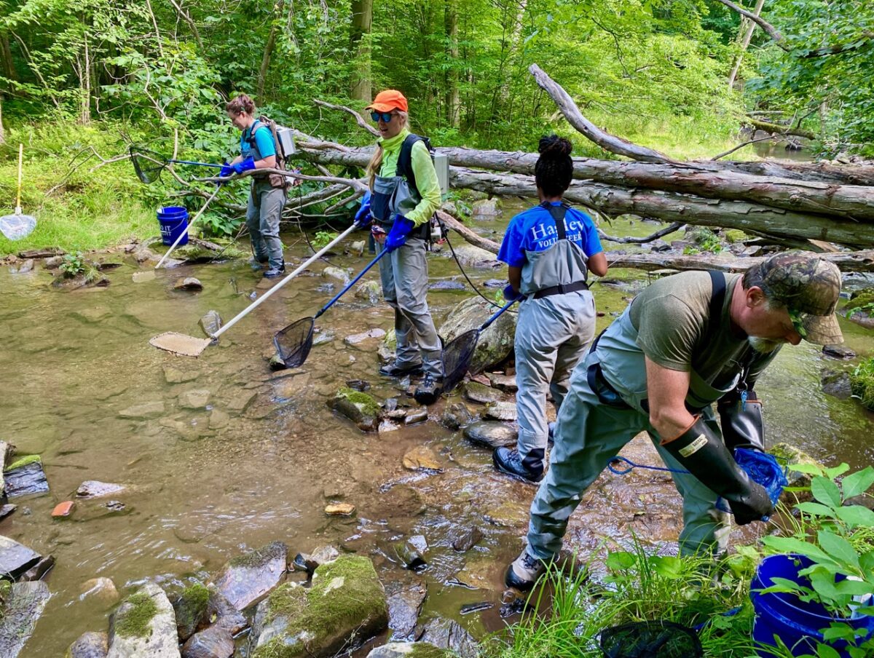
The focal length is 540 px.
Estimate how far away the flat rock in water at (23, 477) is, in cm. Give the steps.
Edge pixels: (4, 477), (46, 477)
Actual size ≈ 28.5 cm
Size in the image = 46 − 4 = 42 px
Distance from the camera = focal length × actual size / size in the image = 540 × 28.5 / 42 = 366.4 cm
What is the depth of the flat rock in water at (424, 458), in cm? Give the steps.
Edge pixels: (401, 462), (441, 463)
Actual size ≈ 29.0 cm
Size in the image = √((441 − 401)² + (463 − 462)²) = 40 px
Distance from the camera = focal length × actual size / size in the image = 540 × 29.0 / 40 = 391.5 cm
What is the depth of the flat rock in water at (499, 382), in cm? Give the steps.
Edge pixels: (486, 373), (516, 389)
Actual size ≈ 32.5 cm
Size in the image = √((516 − 486)² + (389 − 373)²) = 34 px
Distance from the camera = focal length × actual size / size in the image = 540 × 32.5 / 34 = 516.2 cm
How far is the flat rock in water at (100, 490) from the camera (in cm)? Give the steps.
Edge pixels: (76, 489), (125, 489)
Actual size ≈ 32.6 cm
Size in the image = 125 − 76 = 49 px
Distance from the camera = focal length × actual size / size in the image = 540 × 32.6 / 49 = 359.3 cm
